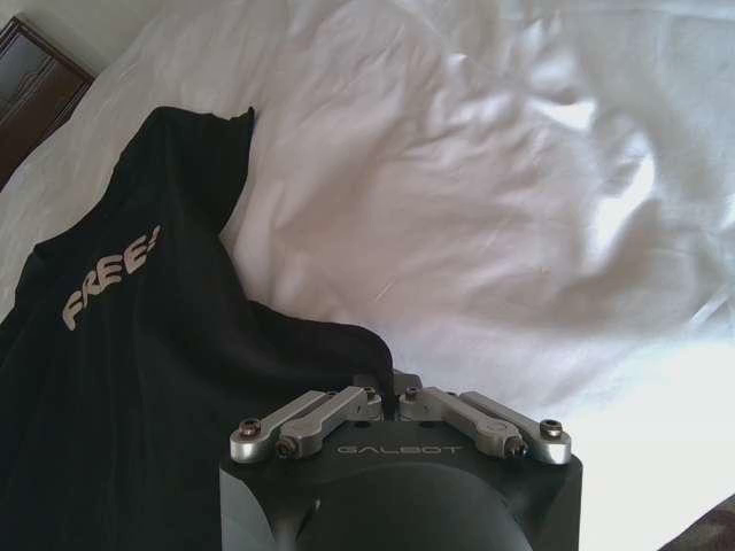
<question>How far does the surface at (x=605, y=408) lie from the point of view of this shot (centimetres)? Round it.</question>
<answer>20cm</answer>
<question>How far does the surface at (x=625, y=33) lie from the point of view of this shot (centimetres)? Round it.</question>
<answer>27cm</answer>
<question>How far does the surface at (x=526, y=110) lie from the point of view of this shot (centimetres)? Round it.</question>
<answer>30cm</answer>
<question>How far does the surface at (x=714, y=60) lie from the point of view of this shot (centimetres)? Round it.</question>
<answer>24cm</answer>
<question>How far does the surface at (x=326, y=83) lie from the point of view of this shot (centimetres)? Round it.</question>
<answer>43cm</answer>
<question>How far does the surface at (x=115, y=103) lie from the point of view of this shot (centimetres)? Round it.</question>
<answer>102cm</answer>
